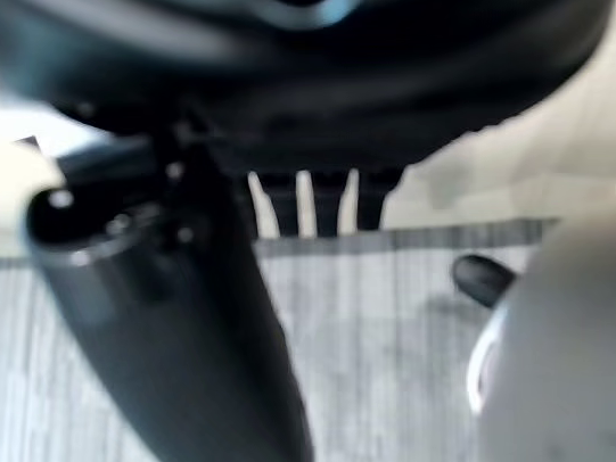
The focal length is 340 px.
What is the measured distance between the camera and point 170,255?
0.201ft

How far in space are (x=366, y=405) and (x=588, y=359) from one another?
0.66 m

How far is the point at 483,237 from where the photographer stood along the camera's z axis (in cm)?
59.6

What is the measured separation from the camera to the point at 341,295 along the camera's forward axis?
715mm

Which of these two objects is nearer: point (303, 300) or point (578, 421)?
point (578, 421)

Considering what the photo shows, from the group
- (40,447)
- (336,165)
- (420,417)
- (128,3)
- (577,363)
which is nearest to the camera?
(128,3)

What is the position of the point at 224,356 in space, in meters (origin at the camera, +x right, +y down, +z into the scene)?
(-0.017, 0.026, 0.071)

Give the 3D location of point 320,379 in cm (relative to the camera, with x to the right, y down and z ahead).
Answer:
(2.7, 31.4, 71.5)

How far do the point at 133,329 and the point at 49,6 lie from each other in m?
0.05

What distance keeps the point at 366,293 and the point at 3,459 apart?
1067mm

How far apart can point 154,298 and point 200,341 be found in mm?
13

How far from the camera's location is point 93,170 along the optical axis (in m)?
0.06

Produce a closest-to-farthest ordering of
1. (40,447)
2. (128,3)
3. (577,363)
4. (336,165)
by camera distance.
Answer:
(128,3) < (336,165) < (577,363) < (40,447)

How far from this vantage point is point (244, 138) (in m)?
0.06

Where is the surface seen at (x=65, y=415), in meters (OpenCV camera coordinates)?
(-0.591, 0.453, 0.852)

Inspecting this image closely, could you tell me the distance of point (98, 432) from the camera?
81.7cm

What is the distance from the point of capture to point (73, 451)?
0.84m

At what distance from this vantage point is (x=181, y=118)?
5.8 cm

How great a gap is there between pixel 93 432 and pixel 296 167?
102.6 cm

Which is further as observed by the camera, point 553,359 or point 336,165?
point 553,359

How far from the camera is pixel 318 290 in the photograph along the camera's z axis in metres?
0.74

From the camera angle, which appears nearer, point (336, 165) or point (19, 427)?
point (336, 165)

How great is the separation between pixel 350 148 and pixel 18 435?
1254 millimetres
